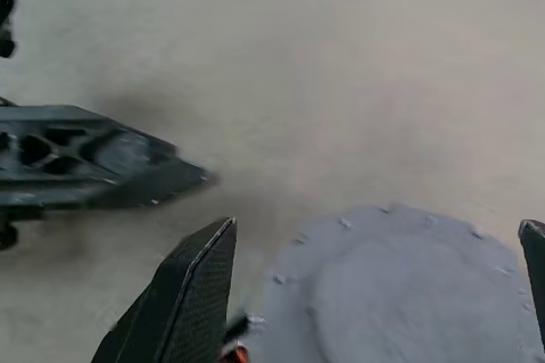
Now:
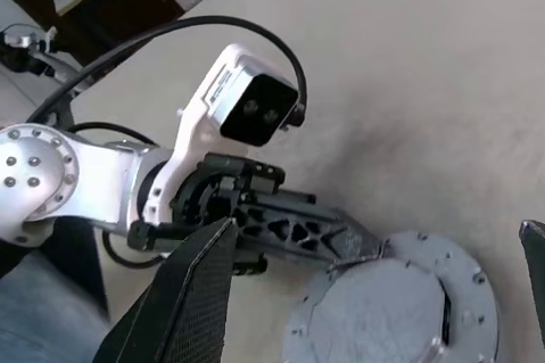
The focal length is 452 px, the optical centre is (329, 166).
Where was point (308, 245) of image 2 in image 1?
moved
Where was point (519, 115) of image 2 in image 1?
[388, 201]
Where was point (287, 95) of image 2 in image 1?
moved
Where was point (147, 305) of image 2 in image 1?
on the gripper
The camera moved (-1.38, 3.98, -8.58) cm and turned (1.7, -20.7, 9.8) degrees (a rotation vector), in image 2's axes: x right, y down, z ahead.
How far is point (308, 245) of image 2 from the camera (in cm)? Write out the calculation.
In image 1: it moved, so can't triangulate
Depth ≈ 20.6 cm
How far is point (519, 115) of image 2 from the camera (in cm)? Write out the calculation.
In image 1: (388, 201)
Lens distortion: small
Corrected for the turn = (388, 201) rotated by (-1.7, 20.7, -9.8) degrees = (578, 193)
Parallax in y = 193 - 115 = 78 px
Pixels from centre = 193 - 166 = 27 px
Depth = (focal length · move down - pixels from centre · move ahead) / parallax = (452 · 3.98 - 27 · (-8.58)) / 78 = (1798.96 - (-231.66)) / 78 = 2030.62 / 78 = 26.0 cm
